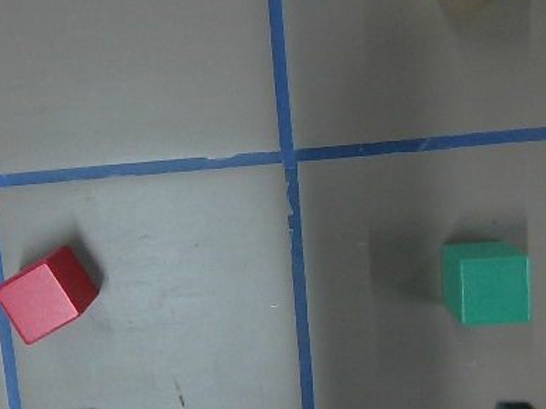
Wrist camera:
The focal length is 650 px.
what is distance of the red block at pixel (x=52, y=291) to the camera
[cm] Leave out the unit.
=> 47.2
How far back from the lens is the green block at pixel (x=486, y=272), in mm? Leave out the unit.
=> 458
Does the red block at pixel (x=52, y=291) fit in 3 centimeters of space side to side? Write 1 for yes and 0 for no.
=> 0
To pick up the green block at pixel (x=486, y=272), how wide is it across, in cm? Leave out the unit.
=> 6.1
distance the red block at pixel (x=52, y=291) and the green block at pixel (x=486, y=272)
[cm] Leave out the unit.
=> 31.3
